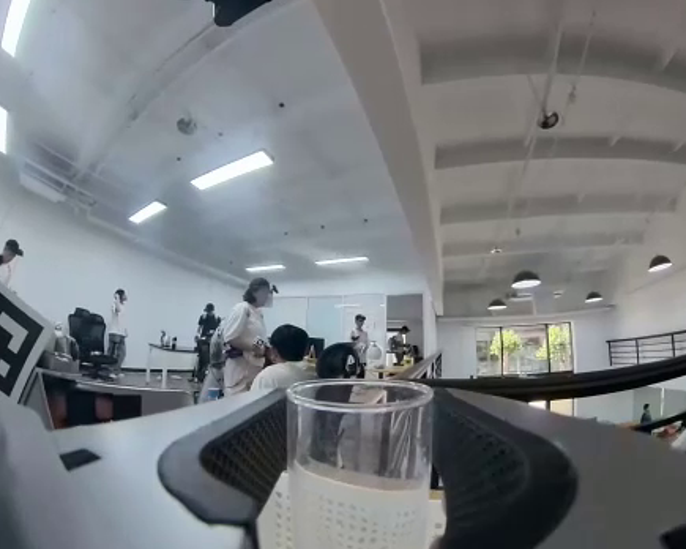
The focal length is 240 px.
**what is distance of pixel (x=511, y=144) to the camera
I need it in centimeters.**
257.5cm

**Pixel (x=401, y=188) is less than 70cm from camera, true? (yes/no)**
no

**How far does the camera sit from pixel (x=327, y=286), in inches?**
242.8in

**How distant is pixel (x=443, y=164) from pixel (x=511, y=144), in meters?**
1.000m

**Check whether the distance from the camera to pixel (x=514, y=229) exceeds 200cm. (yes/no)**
yes

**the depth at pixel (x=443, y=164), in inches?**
117.3in

